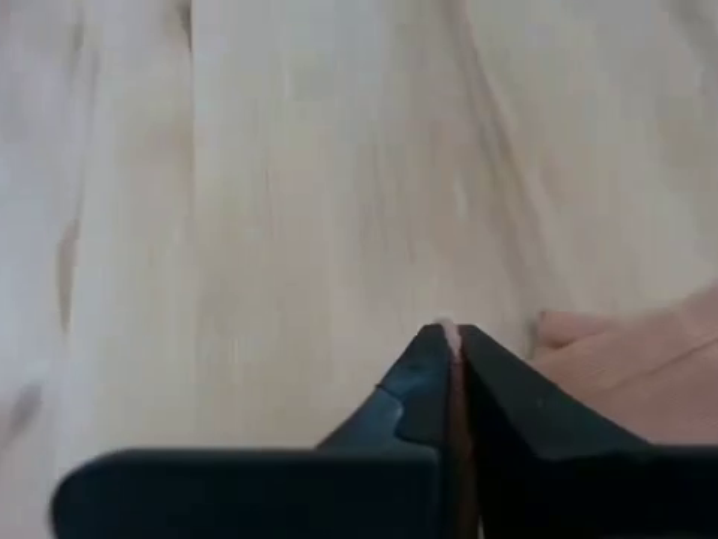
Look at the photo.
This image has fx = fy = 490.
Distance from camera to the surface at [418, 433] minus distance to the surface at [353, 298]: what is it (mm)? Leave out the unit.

-103

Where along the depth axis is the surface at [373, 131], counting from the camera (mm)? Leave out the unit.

193

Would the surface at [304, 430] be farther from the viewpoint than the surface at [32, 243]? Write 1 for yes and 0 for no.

0

